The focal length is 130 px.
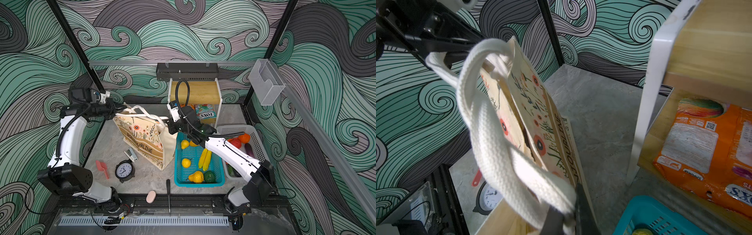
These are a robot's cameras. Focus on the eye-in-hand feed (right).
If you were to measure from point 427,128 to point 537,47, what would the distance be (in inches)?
21.41

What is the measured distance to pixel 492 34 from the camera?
20.31 inches

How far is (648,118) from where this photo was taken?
134 millimetres

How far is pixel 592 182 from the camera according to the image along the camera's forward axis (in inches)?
14.70

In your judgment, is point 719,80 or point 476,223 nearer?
point 719,80

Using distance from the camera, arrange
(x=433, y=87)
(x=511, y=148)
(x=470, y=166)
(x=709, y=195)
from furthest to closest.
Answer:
(x=470, y=166)
(x=433, y=87)
(x=709, y=195)
(x=511, y=148)

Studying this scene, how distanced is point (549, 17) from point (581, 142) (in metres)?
0.570

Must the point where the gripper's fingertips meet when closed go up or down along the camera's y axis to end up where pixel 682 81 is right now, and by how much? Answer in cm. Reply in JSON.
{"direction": "up", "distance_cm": 7.3}

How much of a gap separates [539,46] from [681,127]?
0.668m

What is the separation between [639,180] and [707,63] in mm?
334

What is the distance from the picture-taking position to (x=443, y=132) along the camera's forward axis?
0.522 metres

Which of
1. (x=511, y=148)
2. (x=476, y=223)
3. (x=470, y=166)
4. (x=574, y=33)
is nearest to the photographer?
(x=511, y=148)

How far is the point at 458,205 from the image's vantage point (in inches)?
17.28

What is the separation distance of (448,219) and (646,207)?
0.561 m

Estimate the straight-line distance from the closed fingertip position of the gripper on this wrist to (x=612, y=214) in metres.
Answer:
0.305

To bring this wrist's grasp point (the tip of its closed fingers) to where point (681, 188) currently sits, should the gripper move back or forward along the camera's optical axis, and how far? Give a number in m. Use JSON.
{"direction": "forward", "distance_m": 0.096}

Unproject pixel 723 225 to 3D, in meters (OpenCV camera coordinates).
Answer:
(0.312, 0.208, 0.267)

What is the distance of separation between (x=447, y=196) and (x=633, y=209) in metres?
0.599

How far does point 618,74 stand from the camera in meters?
0.589

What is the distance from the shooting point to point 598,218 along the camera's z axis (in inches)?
12.76

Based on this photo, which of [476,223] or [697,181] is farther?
[476,223]

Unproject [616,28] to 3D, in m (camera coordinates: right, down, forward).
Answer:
(0.170, -0.291, 0.469)

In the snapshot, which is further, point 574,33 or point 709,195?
point 574,33

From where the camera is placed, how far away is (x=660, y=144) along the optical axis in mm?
229

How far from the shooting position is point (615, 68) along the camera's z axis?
1.903 feet

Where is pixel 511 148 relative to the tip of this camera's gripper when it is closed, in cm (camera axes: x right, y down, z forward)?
(-3.2, -3.3, -1.7)

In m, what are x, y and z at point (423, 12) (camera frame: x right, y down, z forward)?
(-0.191, -0.126, 0.173)
